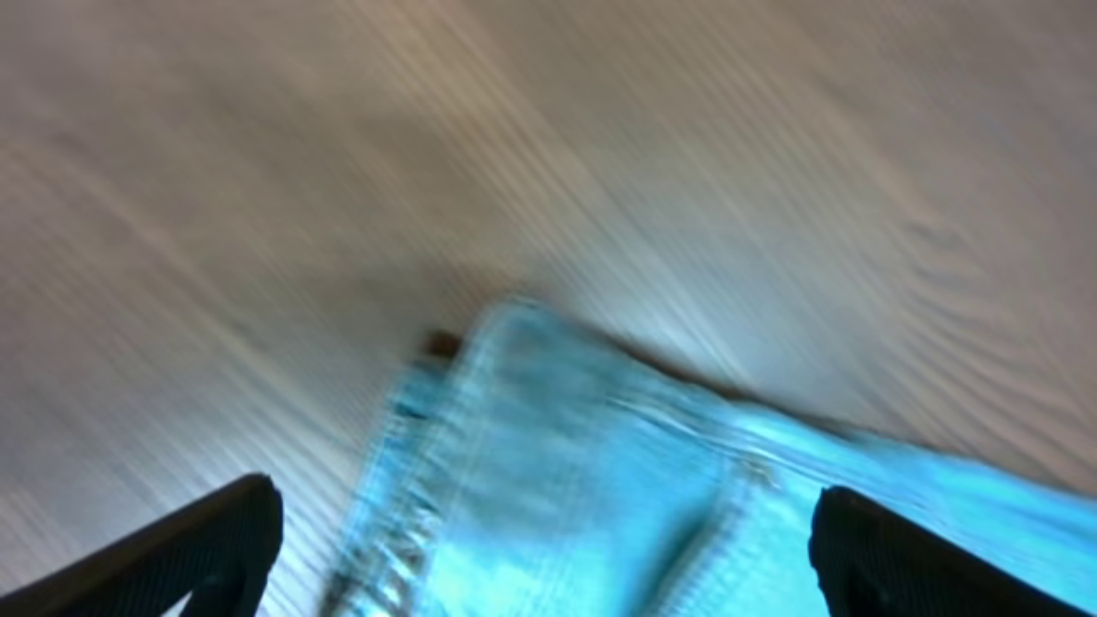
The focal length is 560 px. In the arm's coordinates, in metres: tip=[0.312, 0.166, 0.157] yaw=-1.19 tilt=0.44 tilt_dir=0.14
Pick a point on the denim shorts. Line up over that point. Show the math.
Denim shorts: at (585, 489)
Spot straight below the gripper: (508, 371)
Error right in the image ≈ 0.037 m
Error up in the image ≈ -0.057 m
Image right, in the arm's axes = (cos(yaw), sin(yaw)) = (cos(-1.19), sin(-1.19)) = (0.372, -0.928)
Image up, in the arm's axes = (-sin(yaw), cos(yaw)) = (0.928, 0.372)
Move = error right × image right + error up × image up = 0.037 × (0.372, -0.928) + (-0.057) × (0.928, 0.372) = (-0.039, -0.056) m
New position = tip + move = (0.312, 0.166) + (-0.039, -0.056) = (0.273, 0.110) m
Length of the move = √((-0.039)² + (-0.056)²) = 0.068 m
Lined up before the move (within 0.02 m)? 0.068 ≥ 0.02, so no
